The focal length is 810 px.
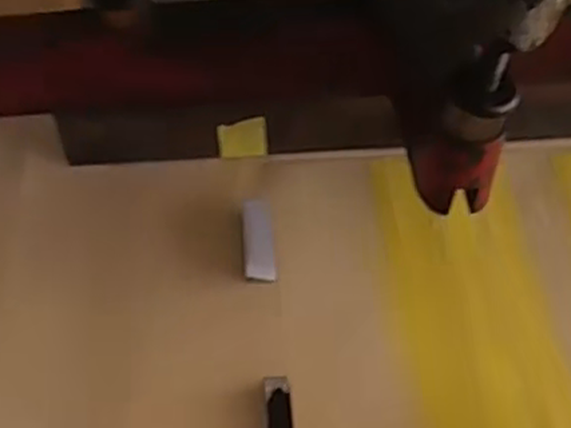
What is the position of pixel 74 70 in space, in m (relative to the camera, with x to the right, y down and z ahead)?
(-0.088, -0.060, 0.336)

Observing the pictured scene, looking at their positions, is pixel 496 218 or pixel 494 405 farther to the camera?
pixel 496 218

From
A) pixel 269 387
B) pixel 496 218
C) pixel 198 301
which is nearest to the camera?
pixel 269 387

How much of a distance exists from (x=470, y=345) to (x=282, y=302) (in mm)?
74

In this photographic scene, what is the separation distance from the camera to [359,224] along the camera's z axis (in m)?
0.350

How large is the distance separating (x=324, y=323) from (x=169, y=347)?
0.061 m

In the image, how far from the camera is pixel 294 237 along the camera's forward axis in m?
0.343

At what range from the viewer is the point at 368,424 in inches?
11.33

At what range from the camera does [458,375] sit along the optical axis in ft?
0.996

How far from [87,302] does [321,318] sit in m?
0.094

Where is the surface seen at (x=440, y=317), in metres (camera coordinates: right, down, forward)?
(0.061, 0.041, 0.318)

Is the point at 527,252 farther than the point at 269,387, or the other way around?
the point at 527,252

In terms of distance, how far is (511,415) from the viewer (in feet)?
0.962

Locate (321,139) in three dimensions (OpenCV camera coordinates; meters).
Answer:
(0.016, -0.033, 0.359)

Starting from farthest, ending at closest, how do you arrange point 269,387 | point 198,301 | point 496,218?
point 496,218 → point 198,301 → point 269,387

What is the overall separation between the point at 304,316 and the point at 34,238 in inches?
4.85

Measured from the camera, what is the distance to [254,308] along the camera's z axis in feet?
1.040

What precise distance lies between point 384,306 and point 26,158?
18.1 cm

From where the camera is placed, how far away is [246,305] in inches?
12.51

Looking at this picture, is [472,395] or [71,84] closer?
[472,395]

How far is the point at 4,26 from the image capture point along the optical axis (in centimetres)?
32.9

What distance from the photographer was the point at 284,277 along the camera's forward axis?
327 millimetres

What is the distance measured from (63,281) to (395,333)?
136mm
